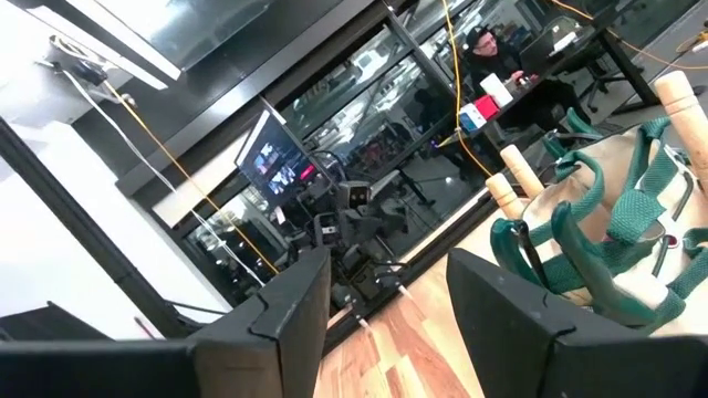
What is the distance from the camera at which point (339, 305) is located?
939 millimetres

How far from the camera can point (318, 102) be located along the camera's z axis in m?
3.657

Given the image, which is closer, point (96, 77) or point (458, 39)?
point (96, 77)

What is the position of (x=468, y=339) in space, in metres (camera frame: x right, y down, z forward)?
(0.027, 0.036, 0.091)

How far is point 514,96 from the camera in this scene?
2.489 m

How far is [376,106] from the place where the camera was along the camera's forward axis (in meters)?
3.697

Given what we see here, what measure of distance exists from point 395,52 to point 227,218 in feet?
7.861

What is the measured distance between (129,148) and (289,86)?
65.00 inches

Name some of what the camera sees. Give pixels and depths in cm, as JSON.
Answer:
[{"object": "bag", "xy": [603, 249], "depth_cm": 21.5}]

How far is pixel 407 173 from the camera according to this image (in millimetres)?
3827

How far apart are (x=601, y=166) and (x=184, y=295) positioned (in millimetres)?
3688

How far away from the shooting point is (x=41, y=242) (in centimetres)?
294.1

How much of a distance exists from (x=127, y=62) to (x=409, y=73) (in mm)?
2493

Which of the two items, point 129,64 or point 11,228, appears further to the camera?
point 11,228

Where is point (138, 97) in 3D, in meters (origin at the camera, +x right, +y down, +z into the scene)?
(-2.127, -0.981, 3.393)

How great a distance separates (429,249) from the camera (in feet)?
2.722

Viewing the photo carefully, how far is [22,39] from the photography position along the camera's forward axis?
248.5 cm

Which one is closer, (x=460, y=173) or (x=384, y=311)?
(x=384, y=311)
